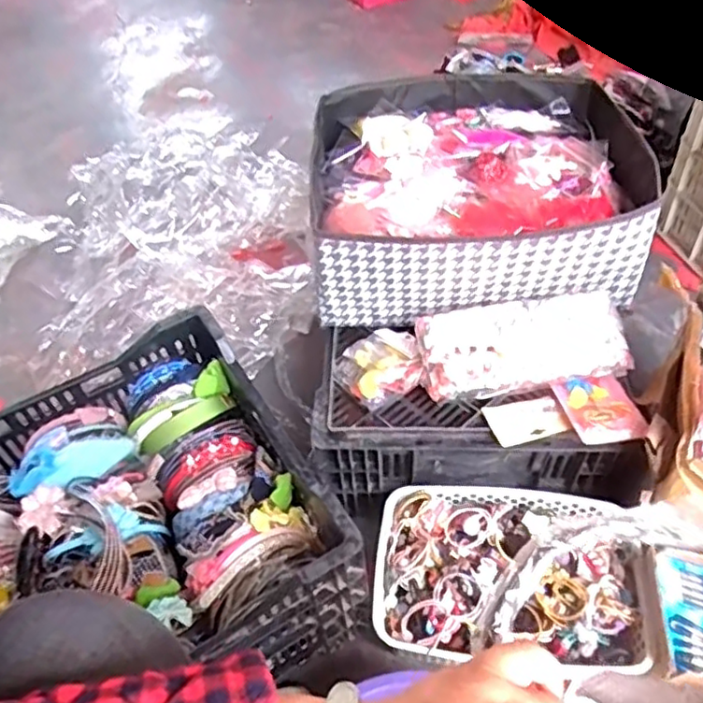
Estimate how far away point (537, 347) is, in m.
0.716
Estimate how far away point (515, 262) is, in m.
0.781
